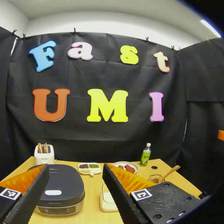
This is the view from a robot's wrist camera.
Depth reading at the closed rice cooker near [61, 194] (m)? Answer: About 0.222m.
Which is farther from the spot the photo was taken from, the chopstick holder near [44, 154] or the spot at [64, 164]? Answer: The spot at [64, 164].
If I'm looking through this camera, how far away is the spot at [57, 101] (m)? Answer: About 0.837m.
